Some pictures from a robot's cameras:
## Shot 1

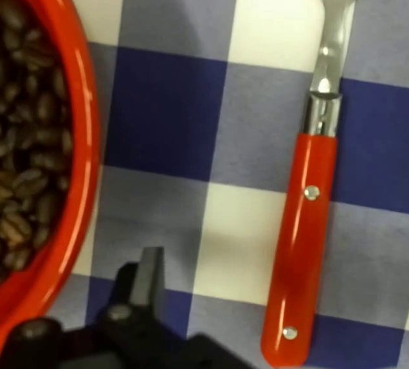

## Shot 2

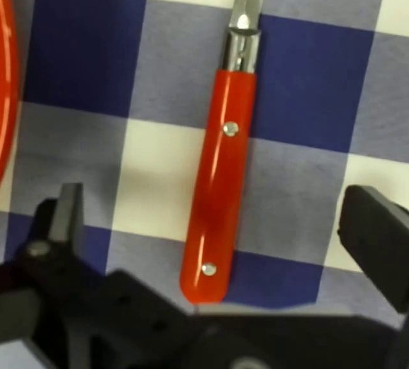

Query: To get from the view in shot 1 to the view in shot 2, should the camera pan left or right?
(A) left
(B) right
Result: B
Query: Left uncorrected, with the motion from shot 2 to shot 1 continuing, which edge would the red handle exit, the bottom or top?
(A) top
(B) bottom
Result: B
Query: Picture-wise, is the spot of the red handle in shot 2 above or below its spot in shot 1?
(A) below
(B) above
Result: B
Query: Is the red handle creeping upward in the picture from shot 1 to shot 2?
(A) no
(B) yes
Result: B
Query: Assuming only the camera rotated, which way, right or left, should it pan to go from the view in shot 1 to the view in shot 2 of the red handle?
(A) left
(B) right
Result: B
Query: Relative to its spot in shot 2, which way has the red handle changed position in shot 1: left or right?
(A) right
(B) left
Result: A
